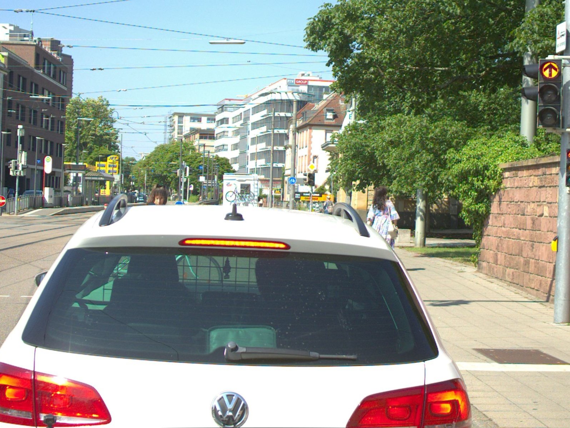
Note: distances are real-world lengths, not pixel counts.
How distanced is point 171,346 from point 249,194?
2944 inches

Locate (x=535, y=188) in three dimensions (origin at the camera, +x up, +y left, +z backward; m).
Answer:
(0.40, -4.02, -19.71)

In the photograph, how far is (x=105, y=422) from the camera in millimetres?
3766

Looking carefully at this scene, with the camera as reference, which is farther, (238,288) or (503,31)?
(503,31)

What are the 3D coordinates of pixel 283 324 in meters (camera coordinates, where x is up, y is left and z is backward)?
(-0.32, 0.01, -3.61)

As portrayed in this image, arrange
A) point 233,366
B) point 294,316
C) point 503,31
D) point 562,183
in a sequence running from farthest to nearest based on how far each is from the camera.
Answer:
point 503,31 > point 562,183 > point 294,316 > point 233,366

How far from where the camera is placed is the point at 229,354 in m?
3.76

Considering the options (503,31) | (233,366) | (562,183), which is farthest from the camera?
(503,31)

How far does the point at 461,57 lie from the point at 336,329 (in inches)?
1040

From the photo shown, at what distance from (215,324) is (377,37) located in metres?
22.5

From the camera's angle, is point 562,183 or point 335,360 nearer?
point 335,360

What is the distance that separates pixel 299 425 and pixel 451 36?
76.8 feet

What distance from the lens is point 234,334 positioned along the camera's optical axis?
3830 mm

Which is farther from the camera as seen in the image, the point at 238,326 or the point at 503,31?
the point at 503,31

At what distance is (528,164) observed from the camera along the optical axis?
20020mm

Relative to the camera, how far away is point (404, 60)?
25690mm

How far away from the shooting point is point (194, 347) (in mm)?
3585

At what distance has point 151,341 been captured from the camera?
151 inches

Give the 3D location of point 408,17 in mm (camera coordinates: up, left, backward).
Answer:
(4067, -2579, -25543)

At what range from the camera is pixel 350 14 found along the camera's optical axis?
26165 mm

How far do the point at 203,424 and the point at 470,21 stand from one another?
83.9 feet

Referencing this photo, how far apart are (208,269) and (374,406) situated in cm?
68

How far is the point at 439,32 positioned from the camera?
26789 mm
